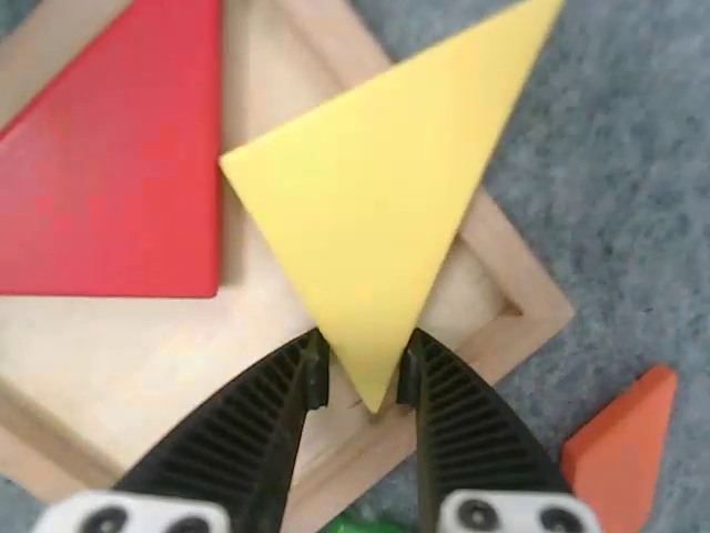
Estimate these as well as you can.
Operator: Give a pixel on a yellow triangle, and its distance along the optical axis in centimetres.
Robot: (377,211), 12 cm
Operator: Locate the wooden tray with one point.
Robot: (521,323)
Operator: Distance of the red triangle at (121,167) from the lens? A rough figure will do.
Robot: about 11 cm
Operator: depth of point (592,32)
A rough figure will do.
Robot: about 12 cm
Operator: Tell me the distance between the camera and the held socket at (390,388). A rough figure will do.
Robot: no held socket in this image
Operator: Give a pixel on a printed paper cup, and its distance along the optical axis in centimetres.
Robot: not in this picture
